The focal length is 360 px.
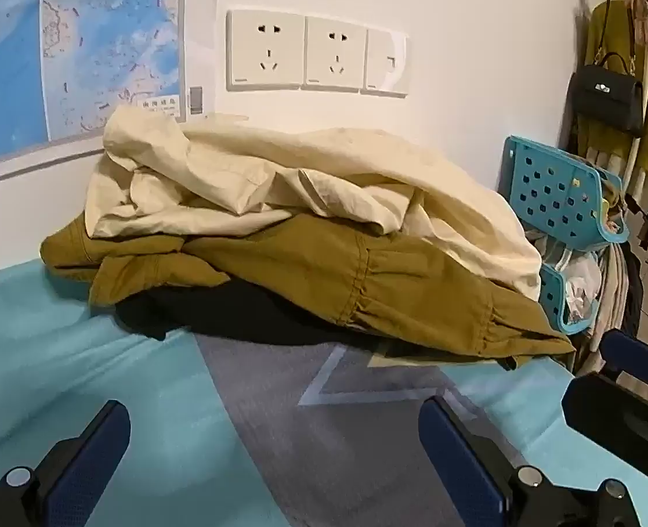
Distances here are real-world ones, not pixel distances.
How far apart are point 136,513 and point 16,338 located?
209 mm

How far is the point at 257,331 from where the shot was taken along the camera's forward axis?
265mm

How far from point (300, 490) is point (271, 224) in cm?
19.1

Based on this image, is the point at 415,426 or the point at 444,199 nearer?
the point at 415,426

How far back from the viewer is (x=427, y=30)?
1.339ft

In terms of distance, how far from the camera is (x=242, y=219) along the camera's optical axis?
266mm

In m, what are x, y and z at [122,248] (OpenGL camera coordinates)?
(-0.148, 0.014, -0.233)

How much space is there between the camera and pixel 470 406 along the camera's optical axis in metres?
0.24

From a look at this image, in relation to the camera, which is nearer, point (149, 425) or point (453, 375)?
point (149, 425)

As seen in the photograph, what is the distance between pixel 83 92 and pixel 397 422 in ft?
1.22

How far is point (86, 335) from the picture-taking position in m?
0.24

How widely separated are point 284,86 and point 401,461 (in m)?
0.36

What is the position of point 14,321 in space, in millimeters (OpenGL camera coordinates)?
(-296, -49, -244)

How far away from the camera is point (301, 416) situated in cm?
22.2

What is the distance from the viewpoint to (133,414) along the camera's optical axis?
198mm

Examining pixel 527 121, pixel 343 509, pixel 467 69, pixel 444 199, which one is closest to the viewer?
pixel 343 509

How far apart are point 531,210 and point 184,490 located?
2.442 feet

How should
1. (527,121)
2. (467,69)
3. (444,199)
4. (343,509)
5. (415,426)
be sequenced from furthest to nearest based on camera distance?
(527,121) > (467,69) > (444,199) > (415,426) > (343,509)

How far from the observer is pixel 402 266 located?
248mm

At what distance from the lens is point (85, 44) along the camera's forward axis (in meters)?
0.22

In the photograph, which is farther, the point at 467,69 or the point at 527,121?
the point at 527,121

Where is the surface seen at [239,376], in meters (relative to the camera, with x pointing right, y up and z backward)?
(-0.060, -0.082, -0.243)

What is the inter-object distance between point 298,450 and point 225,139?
0.756ft
